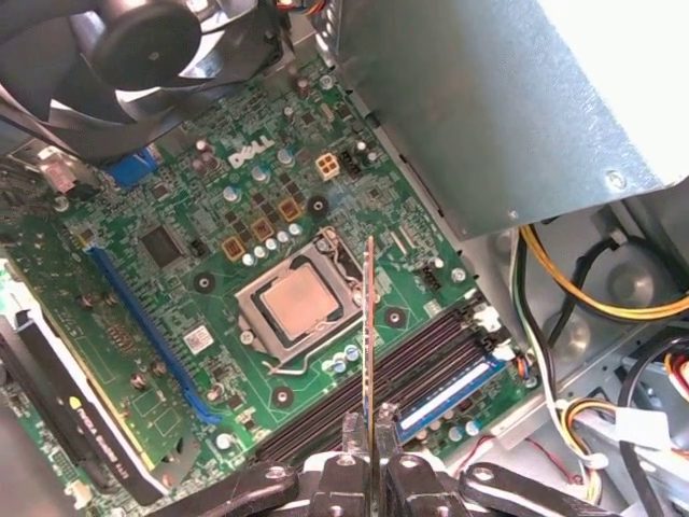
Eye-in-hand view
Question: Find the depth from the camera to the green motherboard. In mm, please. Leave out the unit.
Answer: 228

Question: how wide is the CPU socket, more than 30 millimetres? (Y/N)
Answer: Y

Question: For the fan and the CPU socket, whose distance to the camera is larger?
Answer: CPU socket

